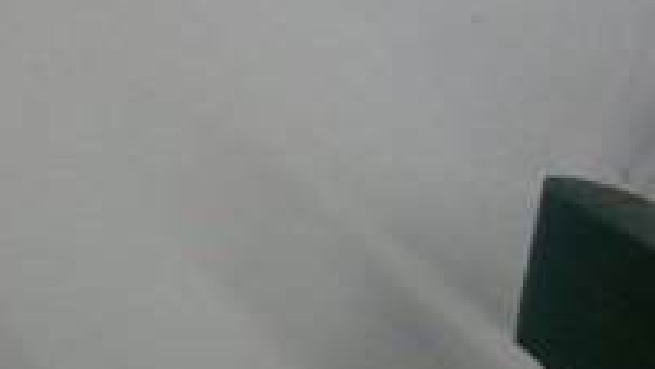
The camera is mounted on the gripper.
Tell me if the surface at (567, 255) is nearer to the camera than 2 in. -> No
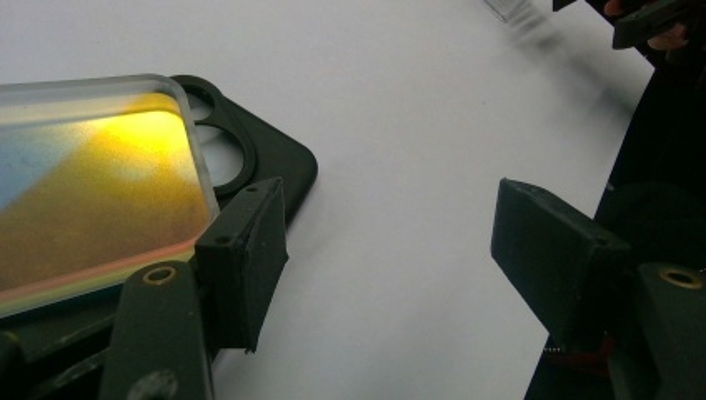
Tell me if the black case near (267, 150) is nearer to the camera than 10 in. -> Yes
